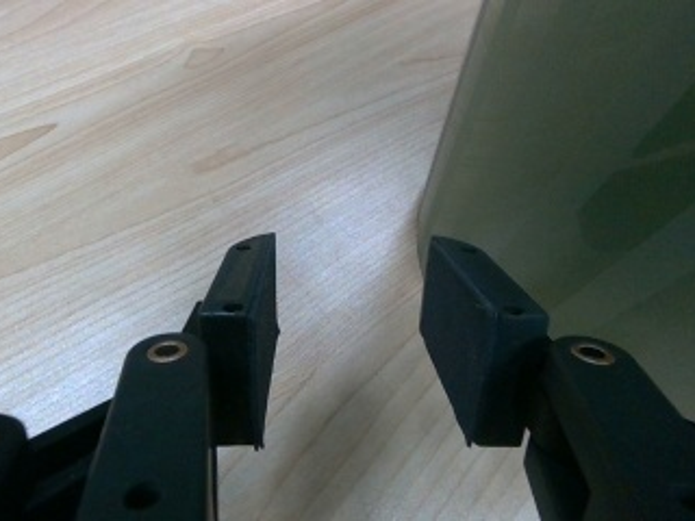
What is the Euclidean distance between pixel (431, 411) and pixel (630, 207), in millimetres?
Just about 91 mm.

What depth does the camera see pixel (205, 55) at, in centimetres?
Depth: 22 cm.

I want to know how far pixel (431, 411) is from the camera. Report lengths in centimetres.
About 15 cm.

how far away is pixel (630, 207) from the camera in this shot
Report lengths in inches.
Depth: 3 in.

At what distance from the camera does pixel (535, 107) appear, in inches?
4 in or so.

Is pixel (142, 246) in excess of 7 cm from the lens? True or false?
true

